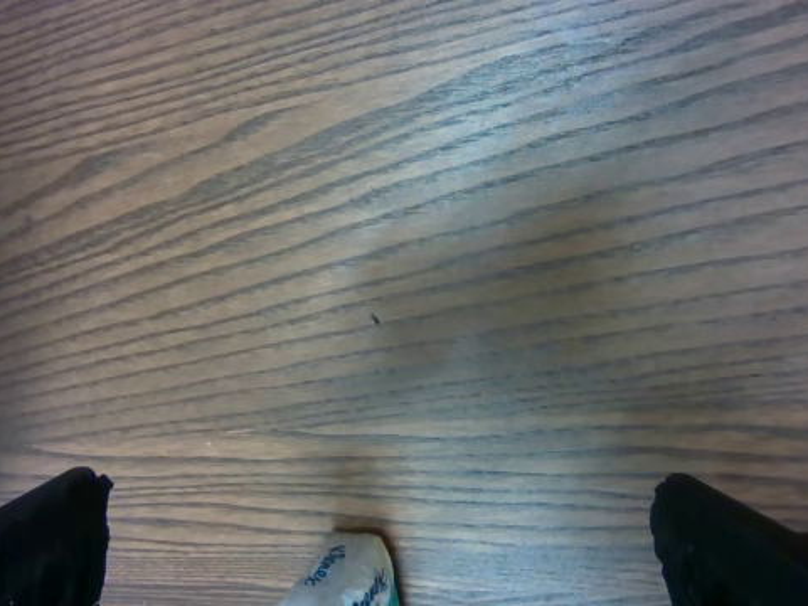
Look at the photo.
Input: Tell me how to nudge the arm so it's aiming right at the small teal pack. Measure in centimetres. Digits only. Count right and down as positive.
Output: [-1.6, 9.8]
